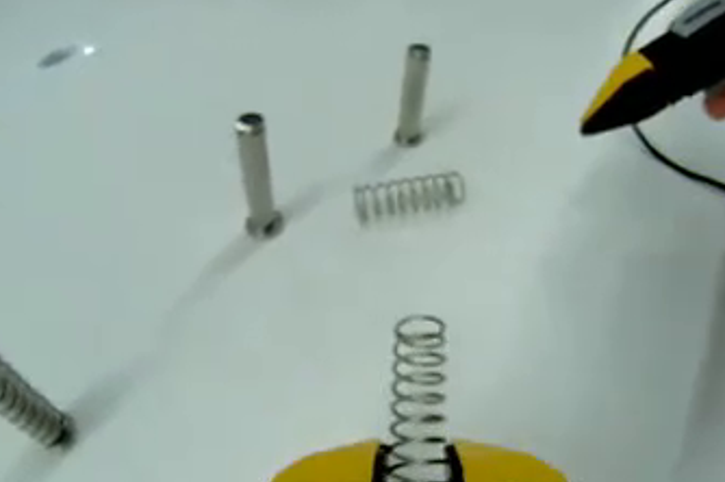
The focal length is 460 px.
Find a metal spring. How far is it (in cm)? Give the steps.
Location: (404, 196)
Opposite edges: (354, 206), (464, 188)
Size in pixels = √((464 − 354)² + (206 − 188)²) = 111 px
True size ≈ 5.7 cm
Depth = focal length × true size ÷ size in pixels = 460 × 5.7 ÷ 111 = 23.6 cm
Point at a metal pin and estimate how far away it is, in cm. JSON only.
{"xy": [263, 218], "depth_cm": 19.5}
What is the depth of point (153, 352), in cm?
15.5
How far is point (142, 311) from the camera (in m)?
0.167
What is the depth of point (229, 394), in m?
0.150
